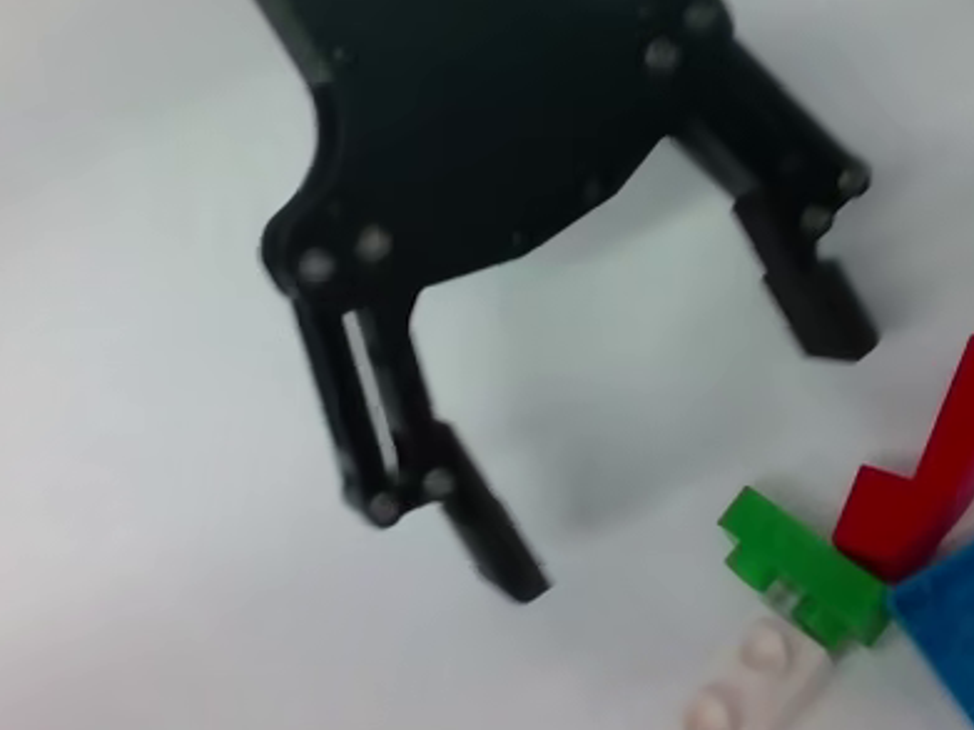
Question: Okay, and how long is the green block located at (795, 556)? Use a full sentence.
Answer: From one end to the other, the green block located at (795, 556) is roughly 3.4 centimetres.

Question: Determine the physical width of the green block located at (795, 556). Use a full sentence.
Answer: To fit around the green block located at (795, 556), the fingers should spread 1.6 centimetres.

Question: I want to know how far the green block located at (795, 556) is from the camera. Use a full sentence.
Answer: The z-distance from the camera to the green block located at (795, 556) is 27.5 centimetres.

